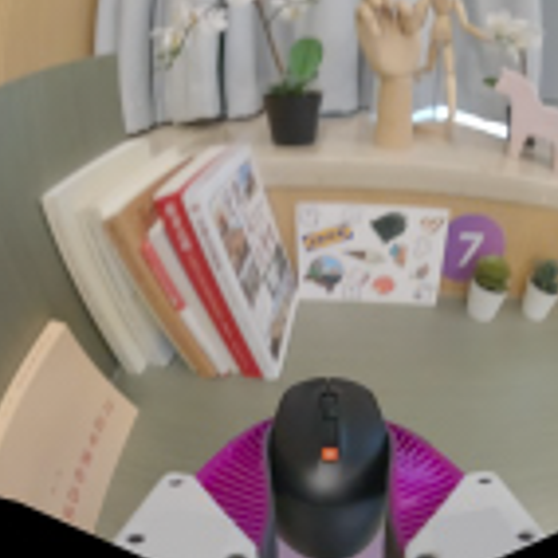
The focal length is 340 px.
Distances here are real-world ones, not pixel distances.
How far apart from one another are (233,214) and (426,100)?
2.088 feet

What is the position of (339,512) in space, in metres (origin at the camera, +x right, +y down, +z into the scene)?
(0.019, 0.084, 0.102)

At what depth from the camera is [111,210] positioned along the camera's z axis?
1.002ft

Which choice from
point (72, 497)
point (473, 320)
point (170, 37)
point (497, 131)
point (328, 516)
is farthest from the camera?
point (497, 131)

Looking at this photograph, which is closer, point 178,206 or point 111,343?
point 178,206

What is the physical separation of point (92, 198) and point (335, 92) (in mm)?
527

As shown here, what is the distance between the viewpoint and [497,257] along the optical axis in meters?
0.445

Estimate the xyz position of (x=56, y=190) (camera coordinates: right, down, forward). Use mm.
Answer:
(-240, -94, 300)

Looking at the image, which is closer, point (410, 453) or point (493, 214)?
point (410, 453)

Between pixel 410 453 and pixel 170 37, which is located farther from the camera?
pixel 170 37

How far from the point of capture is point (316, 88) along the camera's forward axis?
2.094ft

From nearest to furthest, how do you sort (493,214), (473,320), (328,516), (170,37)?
(328,516)
(170,37)
(493,214)
(473,320)

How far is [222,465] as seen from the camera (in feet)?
0.348

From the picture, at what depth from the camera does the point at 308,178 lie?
44.4 centimetres

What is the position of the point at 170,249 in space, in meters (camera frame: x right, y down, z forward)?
(-0.107, -0.029, 0.326)

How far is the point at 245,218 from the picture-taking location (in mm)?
386

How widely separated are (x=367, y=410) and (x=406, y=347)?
339mm

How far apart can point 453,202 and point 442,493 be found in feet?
1.389

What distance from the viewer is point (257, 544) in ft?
0.218

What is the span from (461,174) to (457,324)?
0.712 ft

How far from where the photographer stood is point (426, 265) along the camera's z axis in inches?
18.35

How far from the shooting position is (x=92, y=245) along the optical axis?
337 millimetres

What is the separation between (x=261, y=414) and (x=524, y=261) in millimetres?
449
